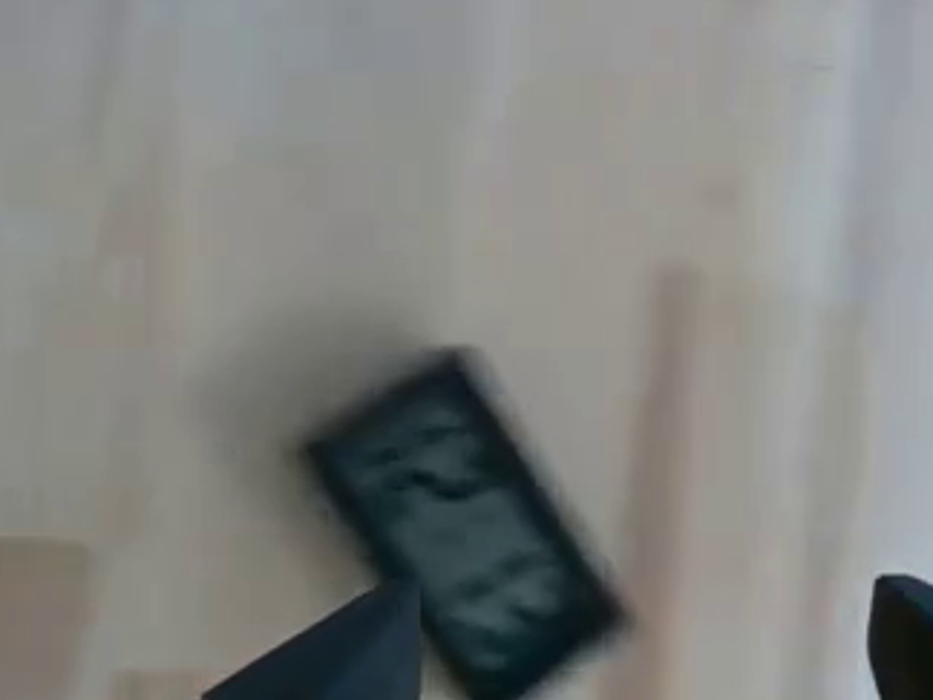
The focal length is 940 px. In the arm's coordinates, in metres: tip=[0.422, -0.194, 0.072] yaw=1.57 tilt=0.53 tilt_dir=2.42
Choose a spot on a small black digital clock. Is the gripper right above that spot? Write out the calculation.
Small black digital clock: pixel (421, 468)
Going straight down, the gripper lands at: (514, 565)
Offset right in the image ≈ -0.017 m
Offset up in the image ≈ 0.018 m
Image right, in the arm's axes = (cos(yaw), sin(yaw)) = (cos(1.57), sin(1.57)) = (0.001, 1.000)
Image up, in the arm's axes = (-sin(yaw), cos(yaw)) = (-1.000, 0.001)
Move = offset right × image right + offset up × image up = -0.017 × (0.001, 1.000) + 0.018 × (-1.000, 0.001) = (-0.018, -0.017) m
New position = tip + move = (0.422, -0.194) + (-0.018, -0.017) = (0.404, -0.211) m
Length of the move = √((-0.018)² + (-0.017)²) = 0.025 m
Lined up (within 0.02 m)? 0.025 ≥ 0.02, so no
